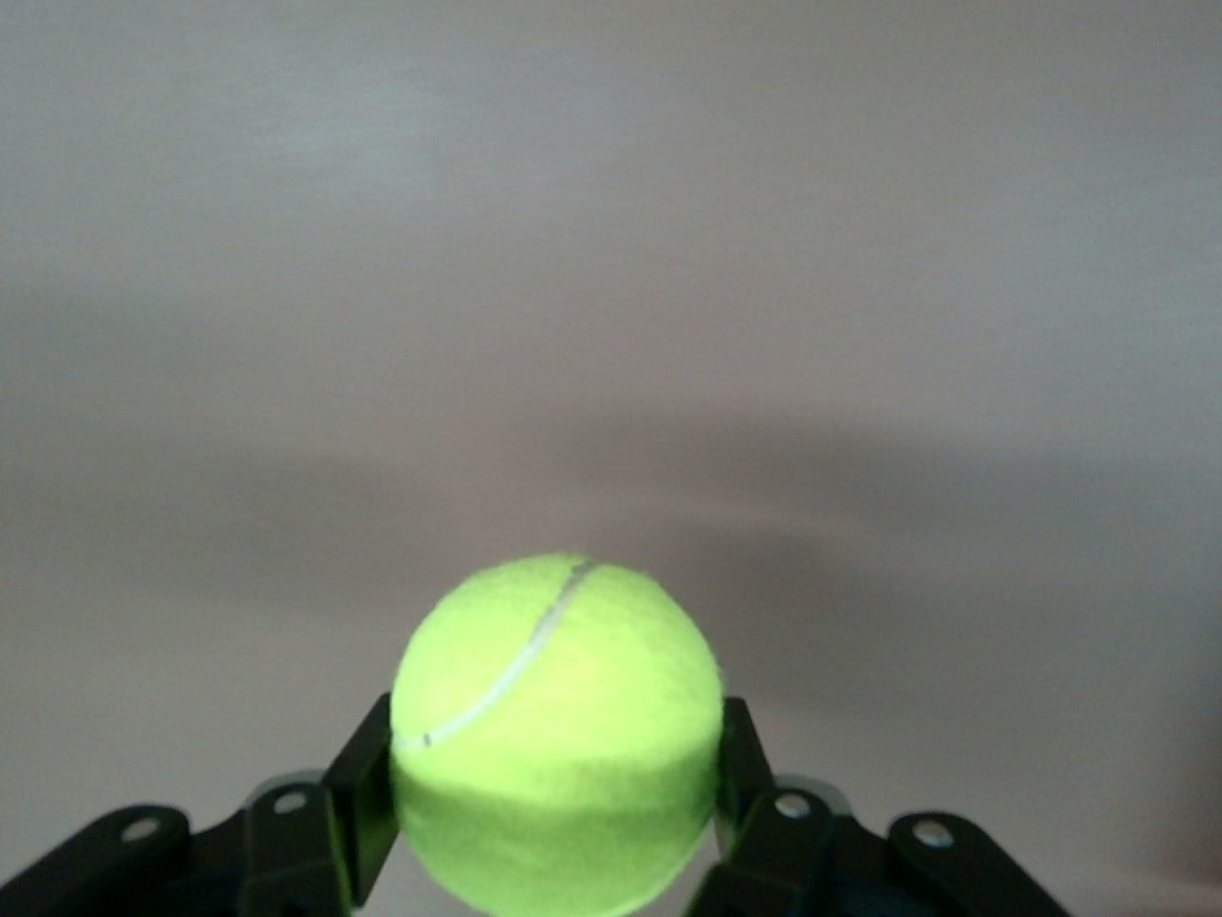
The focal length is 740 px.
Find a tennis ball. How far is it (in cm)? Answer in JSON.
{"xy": [558, 692], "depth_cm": 11.7}
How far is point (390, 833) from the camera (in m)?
0.141
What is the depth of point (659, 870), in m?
0.122
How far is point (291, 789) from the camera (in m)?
0.117
